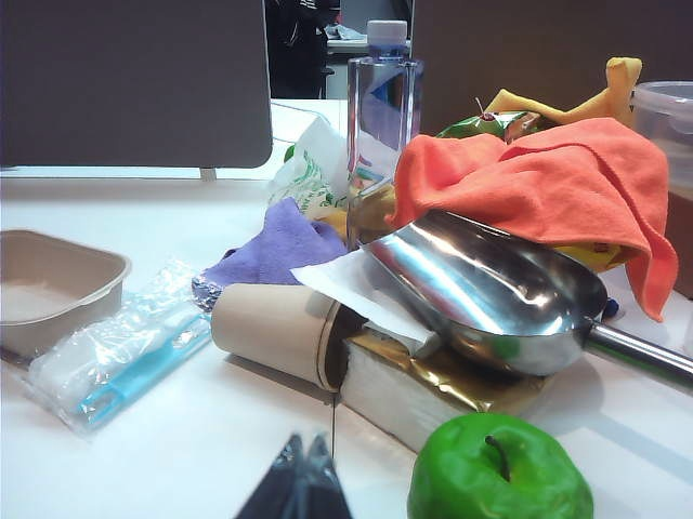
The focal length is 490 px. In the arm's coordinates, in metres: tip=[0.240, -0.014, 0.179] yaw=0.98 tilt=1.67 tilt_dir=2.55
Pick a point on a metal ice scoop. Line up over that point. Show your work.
Metal ice scoop: pixel (513, 303)
Spot straight below the gripper: below the image
Error right in the image ≈ 0.111 m
Error up in the image ≈ 0.206 m
Image right, in the arm's axes = (cos(yaw), sin(yaw)) = (cos(0.98), sin(0.98)) = (0.557, 0.830)
Image up, in the arm's axes = (-sin(yaw), cos(yaw)) = (-0.830, 0.557)
Move = error right × image right + error up × image up = 0.111 × (0.557, 0.830) + 0.206 × (-0.830, 0.557) = (-0.109, 0.207) m
Target = tip + move = (0.240, -0.014) + (-0.109, 0.207) = (0.131, 0.193) m
Distance to move = √((-0.109)² + 0.207²) = 0.234 m
Lined up already (within 0.02 m)? 0.234 ≥ 0.02, so no
